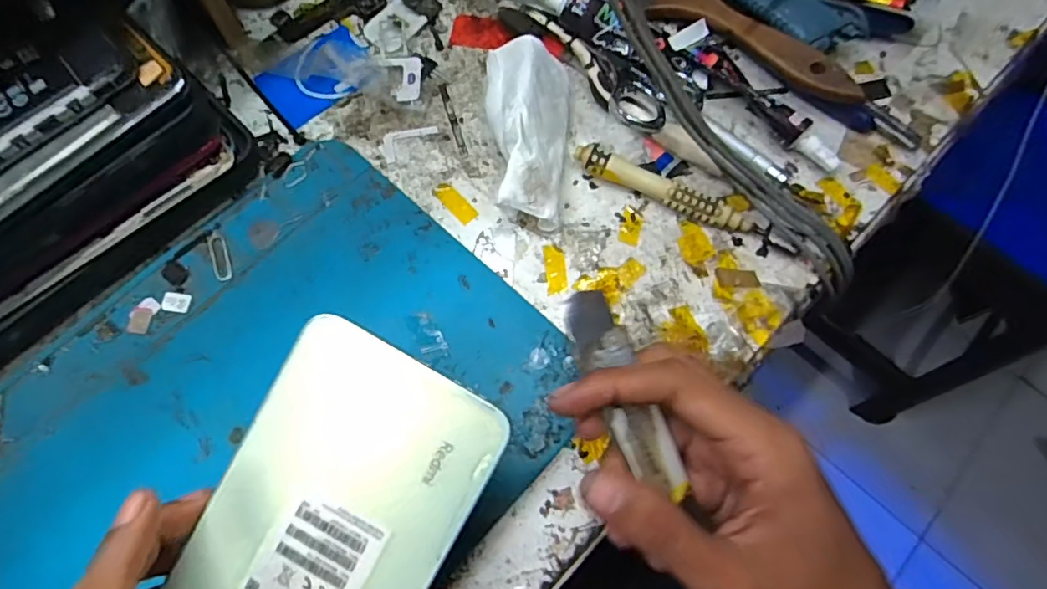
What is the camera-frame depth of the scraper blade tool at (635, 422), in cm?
21.3
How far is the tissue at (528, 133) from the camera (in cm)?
29.0
